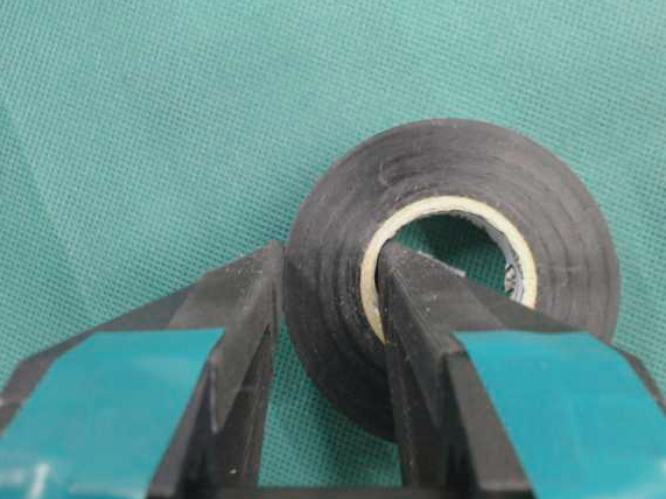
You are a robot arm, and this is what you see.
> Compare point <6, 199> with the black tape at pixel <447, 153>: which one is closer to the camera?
black tape at pixel <447, 153>
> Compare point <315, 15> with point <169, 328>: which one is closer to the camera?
point <169, 328>
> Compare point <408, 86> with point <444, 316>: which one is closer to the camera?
point <444, 316>
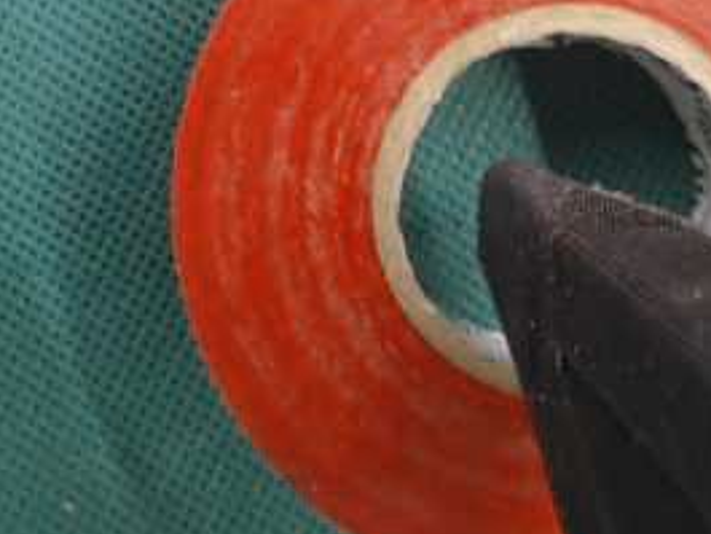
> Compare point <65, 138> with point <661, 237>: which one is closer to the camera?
point <661, 237>
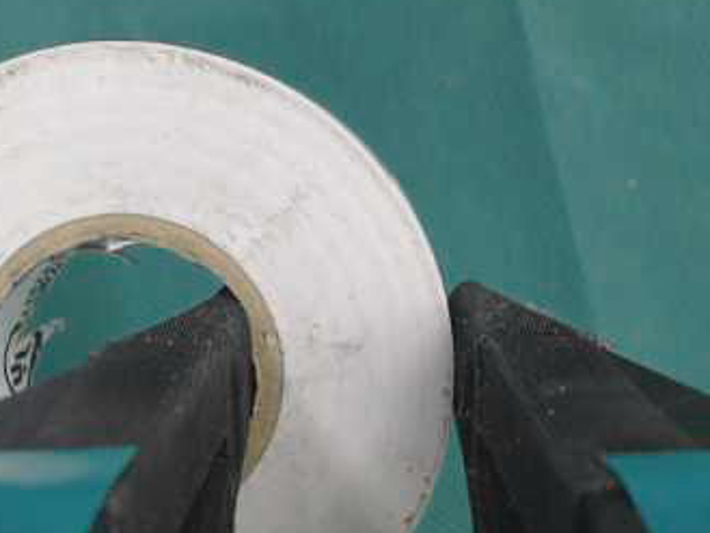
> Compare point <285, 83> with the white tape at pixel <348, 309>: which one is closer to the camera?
white tape at pixel <348, 309>
